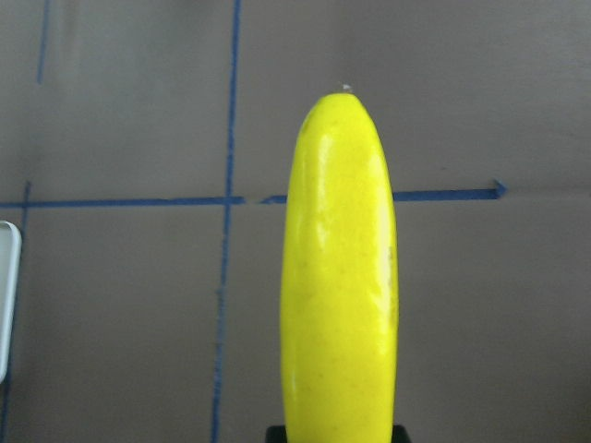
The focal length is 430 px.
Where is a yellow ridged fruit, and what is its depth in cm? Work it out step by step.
Location: (339, 281)
Edge pixels: (283, 268), (396, 268)
Apparent size = 396 − 283 = 113 px
Actual size ≈ 3.4 cm
Distance = focal length × actual size ÷ apparent size = 430 × 3.4 ÷ 113 = 12.9 cm
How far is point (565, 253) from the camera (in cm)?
37.0
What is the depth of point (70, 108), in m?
0.682
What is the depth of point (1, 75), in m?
0.778
